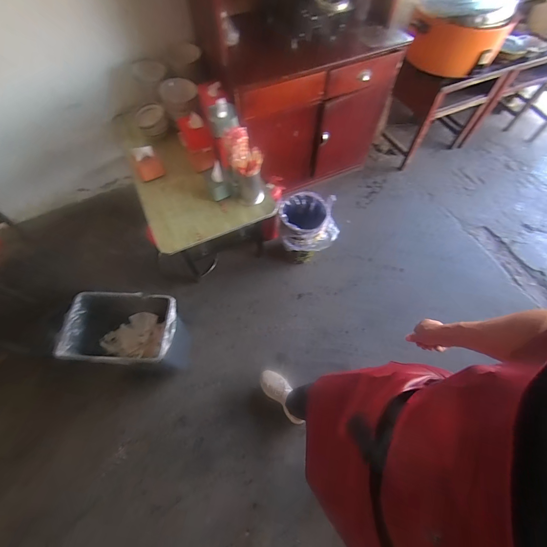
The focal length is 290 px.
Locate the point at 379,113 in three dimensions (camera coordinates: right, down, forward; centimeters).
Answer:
(62.7, -94.7, 168.8)

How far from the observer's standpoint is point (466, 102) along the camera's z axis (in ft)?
5.343

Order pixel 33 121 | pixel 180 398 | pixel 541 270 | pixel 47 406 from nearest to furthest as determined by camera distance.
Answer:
pixel 47 406, pixel 180 398, pixel 33 121, pixel 541 270

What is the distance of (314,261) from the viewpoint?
1585mm

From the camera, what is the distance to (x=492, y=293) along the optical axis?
1.475m

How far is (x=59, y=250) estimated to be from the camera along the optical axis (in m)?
1.532

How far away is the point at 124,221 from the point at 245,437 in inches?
53.72

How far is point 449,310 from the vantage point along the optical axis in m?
1.450

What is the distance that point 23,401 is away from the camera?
0.974 metres

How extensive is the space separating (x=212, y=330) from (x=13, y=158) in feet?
4.230

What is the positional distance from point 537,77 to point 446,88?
690 mm

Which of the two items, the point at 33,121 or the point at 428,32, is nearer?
the point at 428,32

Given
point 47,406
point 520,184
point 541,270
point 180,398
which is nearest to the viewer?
point 47,406

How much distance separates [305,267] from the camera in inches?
61.91

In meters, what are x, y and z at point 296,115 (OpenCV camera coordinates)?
(0.112, -0.760, 1.376)

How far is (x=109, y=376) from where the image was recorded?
1132mm

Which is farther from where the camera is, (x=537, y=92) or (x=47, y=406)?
(x=537, y=92)

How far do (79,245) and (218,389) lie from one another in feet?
3.667

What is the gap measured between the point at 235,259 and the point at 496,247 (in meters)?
1.452

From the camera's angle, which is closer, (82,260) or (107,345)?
(107,345)

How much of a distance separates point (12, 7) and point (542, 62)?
251.1 cm

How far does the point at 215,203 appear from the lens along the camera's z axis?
1229 millimetres

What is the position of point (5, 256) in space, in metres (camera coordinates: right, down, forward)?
(-1.270, -0.080, 1.356)
